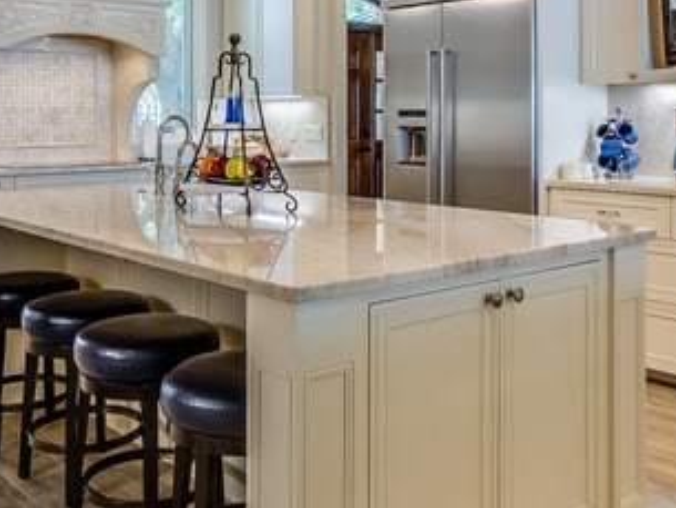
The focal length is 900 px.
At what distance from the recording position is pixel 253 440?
1902mm

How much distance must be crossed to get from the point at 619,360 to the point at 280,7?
15.7 ft

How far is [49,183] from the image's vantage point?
5.56 metres

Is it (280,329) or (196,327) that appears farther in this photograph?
(196,327)

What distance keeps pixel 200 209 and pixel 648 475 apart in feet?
5.94

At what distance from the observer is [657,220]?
4.24 m

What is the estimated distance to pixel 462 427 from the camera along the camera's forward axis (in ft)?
7.07

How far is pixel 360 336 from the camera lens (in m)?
1.90

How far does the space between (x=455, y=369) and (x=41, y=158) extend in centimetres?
438

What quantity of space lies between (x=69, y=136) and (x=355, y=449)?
4.58 m

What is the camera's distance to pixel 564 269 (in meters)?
2.38

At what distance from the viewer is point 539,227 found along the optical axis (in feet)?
8.50

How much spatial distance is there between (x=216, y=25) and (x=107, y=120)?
4.82 feet

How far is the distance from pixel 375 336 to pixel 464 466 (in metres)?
0.45

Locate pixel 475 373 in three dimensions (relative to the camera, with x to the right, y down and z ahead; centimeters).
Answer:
(32, 27, 217)

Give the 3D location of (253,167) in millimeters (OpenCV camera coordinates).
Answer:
(-276, -287, 2890)

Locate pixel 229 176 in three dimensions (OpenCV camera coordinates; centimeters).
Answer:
(-35, -25, 283)

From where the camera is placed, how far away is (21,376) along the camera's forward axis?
3533mm

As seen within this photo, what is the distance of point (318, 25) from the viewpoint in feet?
21.9
